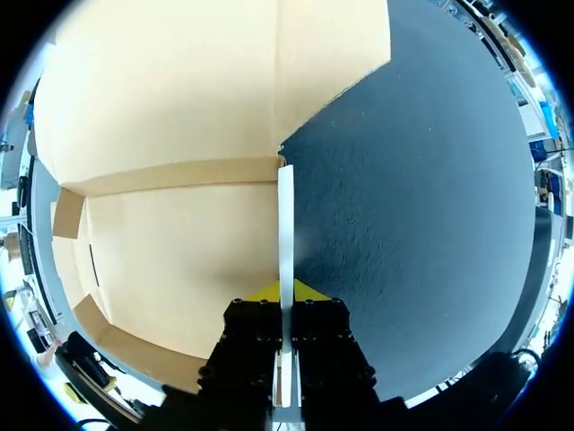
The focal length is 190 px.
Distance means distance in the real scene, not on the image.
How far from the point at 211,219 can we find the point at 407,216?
0.12m

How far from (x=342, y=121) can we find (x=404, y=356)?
206 millimetres

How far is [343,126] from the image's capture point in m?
0.11

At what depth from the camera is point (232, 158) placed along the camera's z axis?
9.8 cm

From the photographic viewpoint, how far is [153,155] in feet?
0.31

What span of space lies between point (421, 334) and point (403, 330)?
2.9cm

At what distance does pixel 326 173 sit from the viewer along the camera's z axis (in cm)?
10.8

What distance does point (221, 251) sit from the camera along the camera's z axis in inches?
4.02

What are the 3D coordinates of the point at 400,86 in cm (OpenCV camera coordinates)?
(8.7, -10.1, 10.2)

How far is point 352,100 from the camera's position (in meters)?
0.10

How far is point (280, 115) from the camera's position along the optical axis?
0.323 feet

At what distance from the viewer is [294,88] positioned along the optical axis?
0.319ft

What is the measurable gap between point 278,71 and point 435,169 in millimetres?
128

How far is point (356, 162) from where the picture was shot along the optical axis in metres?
0.11

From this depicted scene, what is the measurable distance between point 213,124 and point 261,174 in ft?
0.15

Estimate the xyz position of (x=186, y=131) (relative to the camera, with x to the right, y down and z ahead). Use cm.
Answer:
(-6.3, -5.2, 9.6)

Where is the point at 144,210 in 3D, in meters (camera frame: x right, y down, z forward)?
(-0.096, -0.004, 0.099)
